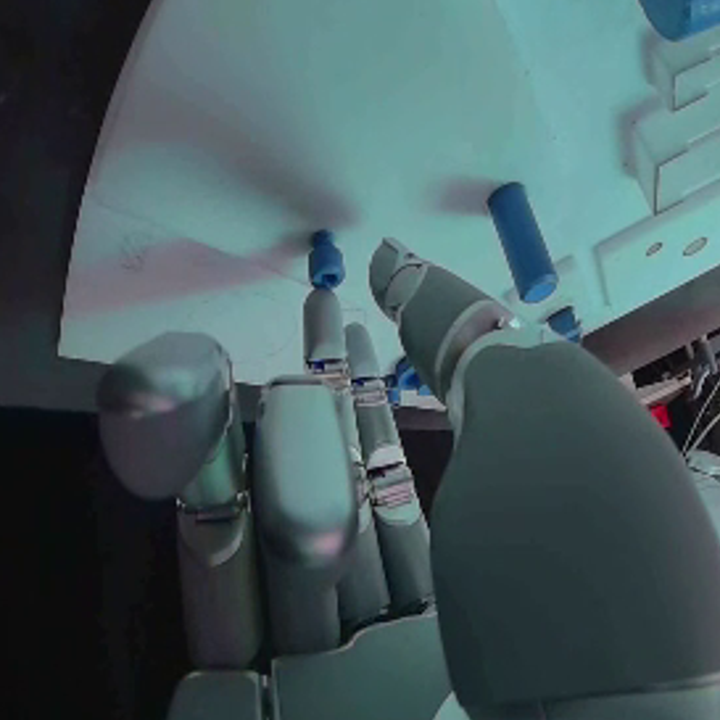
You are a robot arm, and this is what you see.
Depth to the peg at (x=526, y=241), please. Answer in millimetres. The peg at (x=526, y=241) sits about 118 mm away.
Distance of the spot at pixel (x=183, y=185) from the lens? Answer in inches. It's 4.5 in away.
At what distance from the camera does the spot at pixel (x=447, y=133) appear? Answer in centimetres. Somewhere near 11.8 cm.
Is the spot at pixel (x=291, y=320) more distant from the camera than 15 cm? yes
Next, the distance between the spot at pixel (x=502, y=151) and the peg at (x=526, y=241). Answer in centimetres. Roughly 3.4 cm.
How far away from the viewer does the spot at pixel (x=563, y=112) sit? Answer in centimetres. Its depth is about 11.1 cm.
